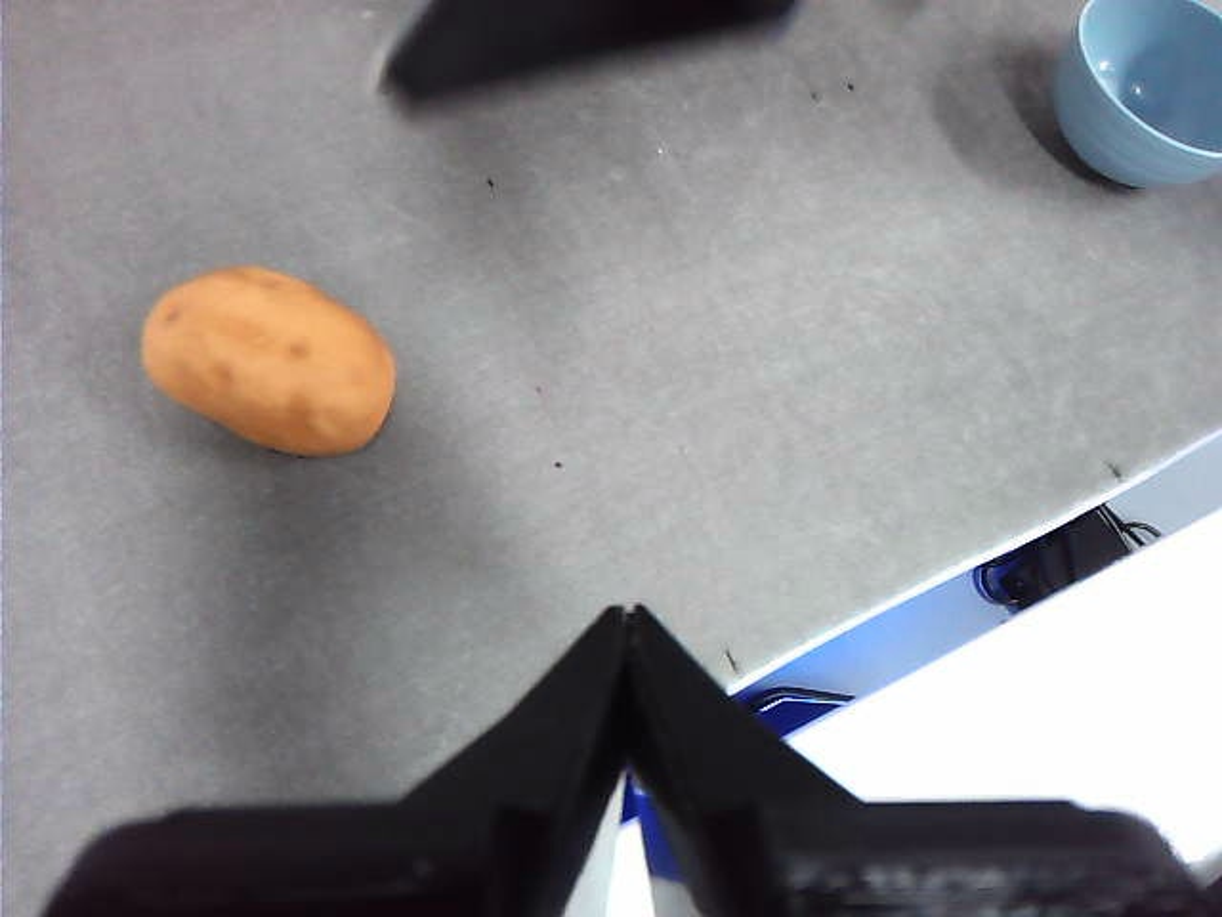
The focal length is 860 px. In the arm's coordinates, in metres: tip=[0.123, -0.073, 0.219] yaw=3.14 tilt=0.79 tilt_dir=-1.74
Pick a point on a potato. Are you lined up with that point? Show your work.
Potato: pixel (270, 362)
Going straight down, the gripper lands at: (531, 781)
Offset right in the image ≈ -0.101 m
Offset up in the image ≈ 0.136 m
Image right, in the arm's axes = (cos(yaw), sin(yaw)) = (cos(3.14), sin(3.14)) = (-1.000, 0.002)
Image up, in the arm's axes = (-sin(yaw), cos(yaw)) = (-0.002, -1.000)
Move = offset right * image right + offset up * image up = -0.101 * (-1.000, 0.002) + 0.136 * (-0.002, -1.000) = (0.101, -0.136) m
Target = tip + move = (0.123, -0.073) + (0.101, -0.136) = (0.224, -0.209) m
Length of the move = sqrt(0.101^2 + (-0.136)^2) = 0.169 m
Lined up (within 0.02 m)? 0.169 >= 0.02, so no
